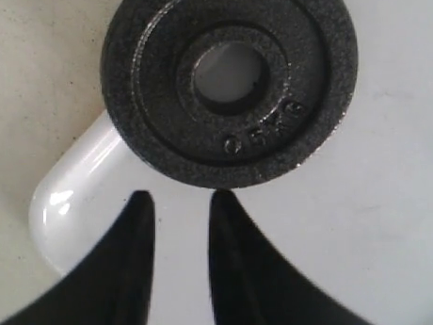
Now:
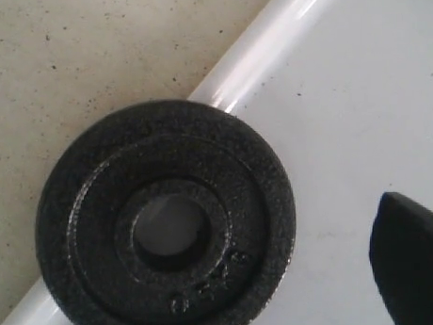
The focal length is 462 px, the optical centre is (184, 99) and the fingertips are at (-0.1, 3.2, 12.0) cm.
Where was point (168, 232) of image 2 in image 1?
[224, 81]
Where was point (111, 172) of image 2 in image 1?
[175, 16]
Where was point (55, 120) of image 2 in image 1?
out of view
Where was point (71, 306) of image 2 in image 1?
[133, 137]
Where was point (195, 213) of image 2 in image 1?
[254, 64]
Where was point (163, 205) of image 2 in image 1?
[222, 54]
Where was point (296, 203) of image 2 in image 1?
[359, 59]
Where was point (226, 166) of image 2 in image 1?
[292, 16]
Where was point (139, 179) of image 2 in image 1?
[203, 24]
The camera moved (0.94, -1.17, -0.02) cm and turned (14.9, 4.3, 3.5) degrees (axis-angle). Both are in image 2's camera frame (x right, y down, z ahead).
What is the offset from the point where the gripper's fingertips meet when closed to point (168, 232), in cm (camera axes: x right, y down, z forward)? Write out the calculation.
Same point in image 1: (224, 81)
Lens distortion: small
Without the rotation = (224, 81) rotated by (-14.9, -4.3, -3.5) degrees = (192, 201)
Shift in y = 201 − 232 = -31 px
Pixels from centre = 201 − 99 = 102 px
Depth = (focal length × move down − pixels from centre × move ahead) / shift = (462 × (-1.17) − 102 × (-0.02)) / (-31) = (-540.54 − (-2.04)) / (-31) = -538.5 / (-31) = 17.4 cm
Right of the camera = (x − centre x) × depth / focal length = (168 − 184) × 17.4 / 462 = -0.6 cm
Down from the camera = (y − centre y) × depth / focal length = (232 − 99) × 17.4 / 462 = 5.0 cm
Offset = (right, down, depth) − fingertips = (-0.6, 5.0, 17.4) − (-0.1, 3.2, 12.0) = (-0.5, 1.8, 5.4) cm
Between the fingers? no
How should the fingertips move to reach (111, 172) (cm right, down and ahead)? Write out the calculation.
Same point in image 1: (175, 16)
Lens distortion: small
Without the rotation = (175, 16) rotated by (-14.9, -4.3, -3.5) degrees = (139, 139)
Shift in y = 139 − 172 = -33 px
Pixels from centre = 139 − 99 = 40 px
Depth = (focal length × move down − pixels from centre × move ahead) / shift = (462 × (-1.17) − 40 × (-0.02)) / (-33) = (-540.54 − (-0.8)) / (-33) = -539.74 / (-33) = 16.4 cm
Right of the camera = (x − centre x) × depth / focal length = (111 − 184) × 16.4 / 462 = -2.6 cm
Down from the camera = (y − centre y) × depth / focal length = (172 − 99) × 16.4 / 462 = 2.6 cm
Offset = (right, down, depth) − fingertips = (-2.6, 2.6, 16.4) − (-0.1, 3.2, 12.0) = (-2.5, -0.6, 4.4) cm
Between the fingers? no
